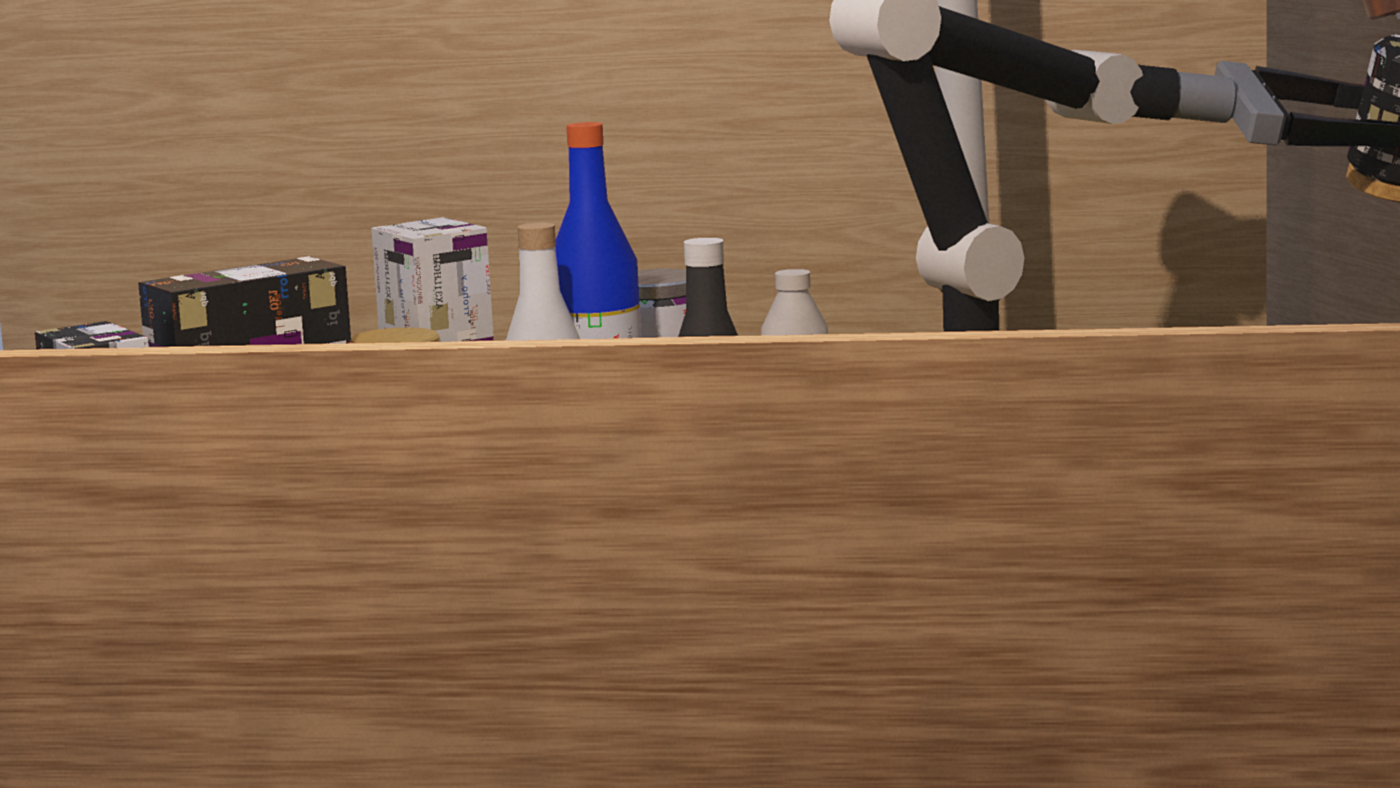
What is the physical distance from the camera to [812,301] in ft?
7.798

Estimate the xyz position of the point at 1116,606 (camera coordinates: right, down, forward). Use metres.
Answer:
(0.254, 0.130, 1.687)

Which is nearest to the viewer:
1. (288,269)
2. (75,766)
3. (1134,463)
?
(1134,463)

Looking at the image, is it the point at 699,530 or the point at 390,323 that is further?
the point at 390,323

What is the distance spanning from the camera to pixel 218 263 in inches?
111.35

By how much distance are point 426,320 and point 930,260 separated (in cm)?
43.9

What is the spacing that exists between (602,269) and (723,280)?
183 millimetres

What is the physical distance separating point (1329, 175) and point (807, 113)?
3860 mm

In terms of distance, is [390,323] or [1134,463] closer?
[1134,463]

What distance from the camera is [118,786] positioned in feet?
5.889

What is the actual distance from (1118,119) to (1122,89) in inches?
1.03

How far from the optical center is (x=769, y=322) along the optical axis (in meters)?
2.375

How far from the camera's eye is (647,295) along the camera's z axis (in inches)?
96.78

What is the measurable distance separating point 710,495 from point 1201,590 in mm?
304

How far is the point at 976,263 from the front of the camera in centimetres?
219.8

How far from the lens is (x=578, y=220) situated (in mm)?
2277

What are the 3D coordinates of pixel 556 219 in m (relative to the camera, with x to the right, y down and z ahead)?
(-0.144, -0.175, 2.775)

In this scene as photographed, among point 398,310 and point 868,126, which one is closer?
point 398,310

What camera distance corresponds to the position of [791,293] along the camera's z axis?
2.368m

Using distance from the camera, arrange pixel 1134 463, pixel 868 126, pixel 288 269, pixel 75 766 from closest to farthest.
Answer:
pixel 1134 463 → pixel 75 766 → pixel 288 269 → pixel 868 126

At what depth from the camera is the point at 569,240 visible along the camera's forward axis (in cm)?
227.8

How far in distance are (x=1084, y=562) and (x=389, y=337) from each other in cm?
81.1

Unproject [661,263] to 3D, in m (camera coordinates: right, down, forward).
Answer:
(-0.039, -0.131, 2.772)
